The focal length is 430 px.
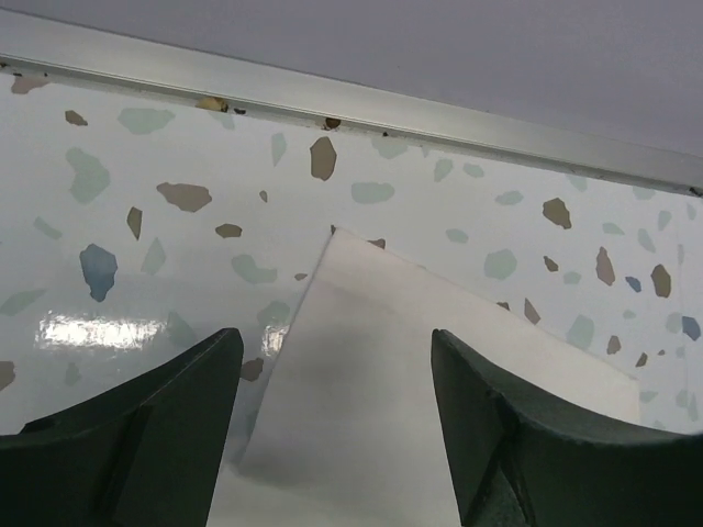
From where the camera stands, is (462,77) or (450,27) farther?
(462,77)

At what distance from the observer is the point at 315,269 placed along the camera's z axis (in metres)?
0.187

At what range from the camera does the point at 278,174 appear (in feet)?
0.617

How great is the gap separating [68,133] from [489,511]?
0.192 meters

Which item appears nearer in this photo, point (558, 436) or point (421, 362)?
point (558, 436)

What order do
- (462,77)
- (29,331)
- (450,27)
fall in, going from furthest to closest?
(462,77) → (450,27) → (29,331)

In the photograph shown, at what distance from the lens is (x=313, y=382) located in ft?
0.592

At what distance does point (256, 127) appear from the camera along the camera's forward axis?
18.8 cm

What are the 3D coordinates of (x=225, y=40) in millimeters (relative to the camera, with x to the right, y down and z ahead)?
(-60, -102, 190)

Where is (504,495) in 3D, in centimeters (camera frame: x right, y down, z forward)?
(2.7, 4.3, 7.9)

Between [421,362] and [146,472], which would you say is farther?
[421,362]

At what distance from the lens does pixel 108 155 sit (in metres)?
0.170

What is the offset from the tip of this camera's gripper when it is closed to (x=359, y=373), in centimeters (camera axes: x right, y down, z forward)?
(0.9, 2.2, 3.8)

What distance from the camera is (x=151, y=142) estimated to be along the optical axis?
0.575 ft

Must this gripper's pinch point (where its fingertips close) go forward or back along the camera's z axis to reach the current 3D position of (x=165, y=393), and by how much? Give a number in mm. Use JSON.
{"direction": "back", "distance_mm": 60}

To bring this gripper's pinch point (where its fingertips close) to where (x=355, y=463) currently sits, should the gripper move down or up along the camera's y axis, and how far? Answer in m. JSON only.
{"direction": "down", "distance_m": 0.059}

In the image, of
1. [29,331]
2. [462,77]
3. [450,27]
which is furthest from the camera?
[462,77]

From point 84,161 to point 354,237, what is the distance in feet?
0.372

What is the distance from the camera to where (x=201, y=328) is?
6.73 inches

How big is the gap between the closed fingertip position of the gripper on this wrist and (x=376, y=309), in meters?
0.047

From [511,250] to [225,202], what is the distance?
139mm

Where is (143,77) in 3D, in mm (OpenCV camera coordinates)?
(-94, -82, 184)

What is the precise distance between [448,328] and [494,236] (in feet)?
0.174

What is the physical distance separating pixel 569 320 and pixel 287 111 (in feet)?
0.580

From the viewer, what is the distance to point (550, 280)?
8.68 inches

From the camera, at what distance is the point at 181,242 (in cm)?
17.3

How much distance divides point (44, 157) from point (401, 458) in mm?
190
